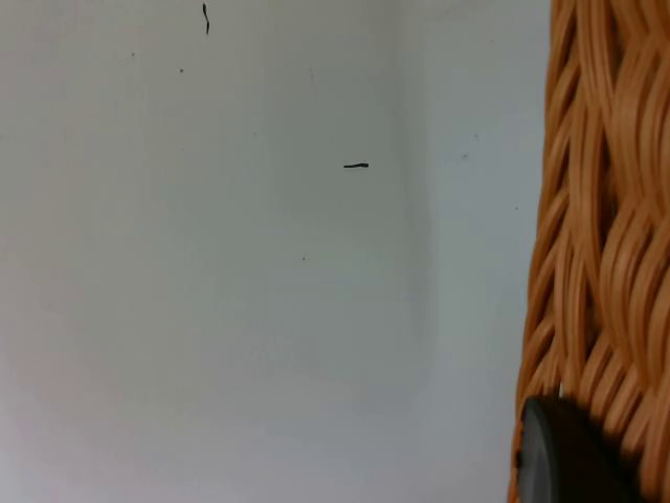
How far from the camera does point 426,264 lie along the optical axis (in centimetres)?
36.8

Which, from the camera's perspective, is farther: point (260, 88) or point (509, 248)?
point (509, 248)

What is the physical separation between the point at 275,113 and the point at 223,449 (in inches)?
6.77

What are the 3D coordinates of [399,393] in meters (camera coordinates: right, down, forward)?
(0.035, 0.074, 0.368)

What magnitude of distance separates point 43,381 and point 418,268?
0.199m

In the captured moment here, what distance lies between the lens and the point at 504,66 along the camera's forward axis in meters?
0.377

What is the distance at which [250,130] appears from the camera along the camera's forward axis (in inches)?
12.57

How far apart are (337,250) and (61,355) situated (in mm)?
143

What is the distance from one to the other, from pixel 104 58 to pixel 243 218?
9.5 centimetres

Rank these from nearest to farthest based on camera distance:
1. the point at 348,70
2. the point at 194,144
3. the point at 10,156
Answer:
the point at 10,156 < the point at 194,144 < the point at 348,70

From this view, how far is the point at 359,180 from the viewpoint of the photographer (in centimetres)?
34.6

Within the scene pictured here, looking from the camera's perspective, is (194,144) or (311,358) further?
(311,358)

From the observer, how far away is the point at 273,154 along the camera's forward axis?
1.066 feet

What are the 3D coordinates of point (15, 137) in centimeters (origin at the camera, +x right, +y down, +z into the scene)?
(-13.9, -5.4, 27.8)

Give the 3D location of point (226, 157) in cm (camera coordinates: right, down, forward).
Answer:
(-5.5, -5.2, 31.5)

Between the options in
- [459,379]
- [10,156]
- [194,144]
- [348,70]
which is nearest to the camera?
[10,156]

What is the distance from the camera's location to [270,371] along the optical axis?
0.335 meters

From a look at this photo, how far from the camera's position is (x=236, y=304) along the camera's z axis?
32.4 cm

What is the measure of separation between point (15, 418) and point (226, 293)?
10.8 centimetres

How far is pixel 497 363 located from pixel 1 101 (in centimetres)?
29.8

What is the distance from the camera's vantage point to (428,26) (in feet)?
1.162

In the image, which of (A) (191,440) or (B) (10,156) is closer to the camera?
(B) (10,156)

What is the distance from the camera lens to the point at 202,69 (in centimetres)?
30.7
